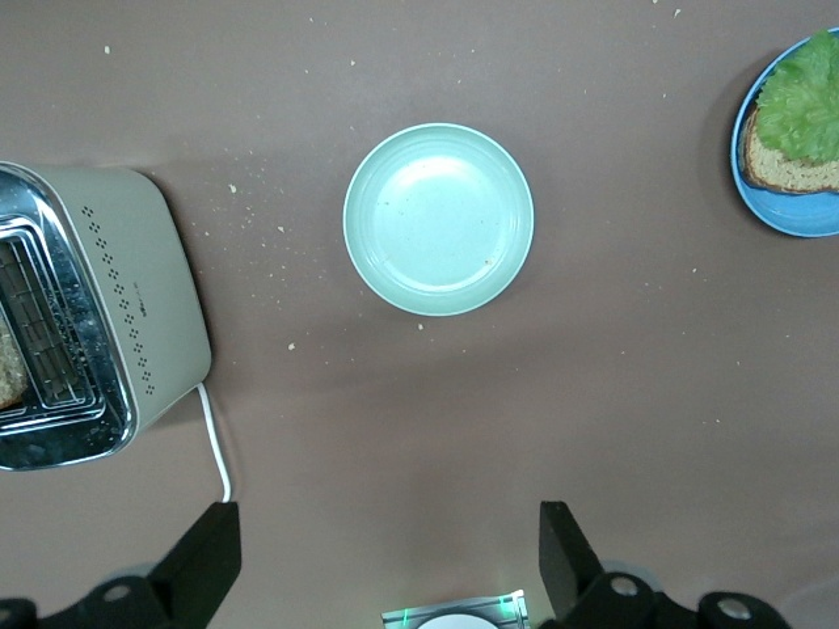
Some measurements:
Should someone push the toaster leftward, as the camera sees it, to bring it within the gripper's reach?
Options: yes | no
no
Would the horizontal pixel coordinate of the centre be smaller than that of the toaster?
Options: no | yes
no
